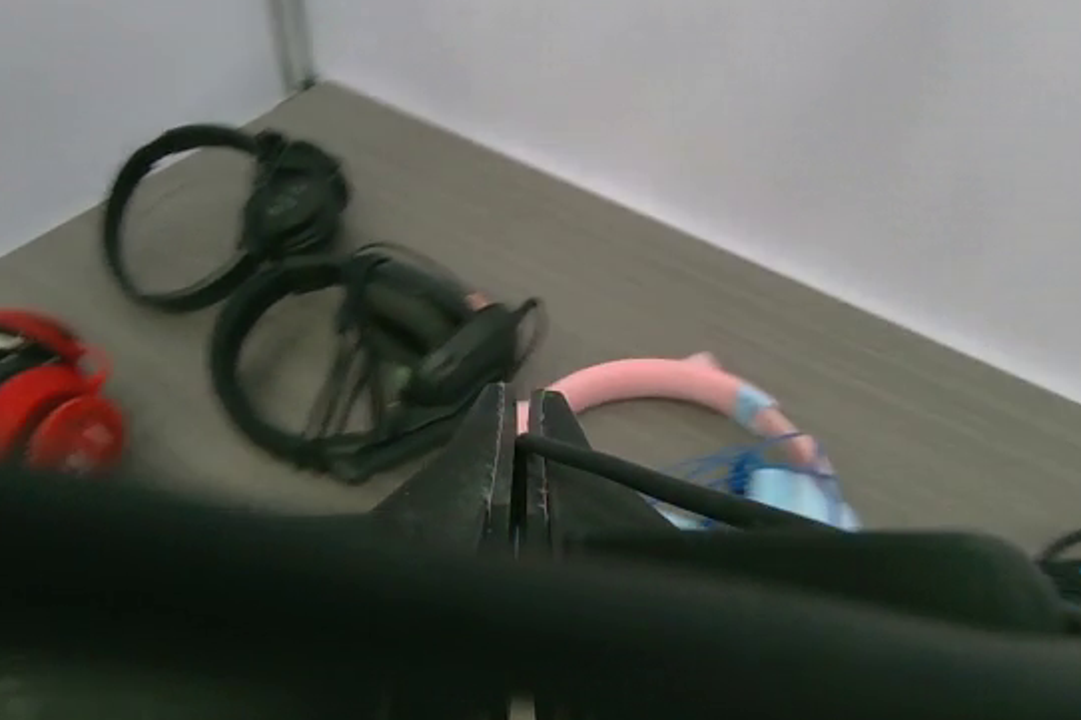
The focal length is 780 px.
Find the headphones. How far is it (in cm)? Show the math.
Position in the image: (300, 198)
Endpoints: (105, 260), (321, 152)
Apparent size = sqrt((321 - 105)^2 + (260 - 152)^2) = 241 px
Physical size ≈ 17.2 cm
Distance from the camera = focal length * physical size / apparent size = 780 * 17.2 / 241 = 55.7 cm
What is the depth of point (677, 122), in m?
0.613
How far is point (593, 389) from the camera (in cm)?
49.6
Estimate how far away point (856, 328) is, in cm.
58.0
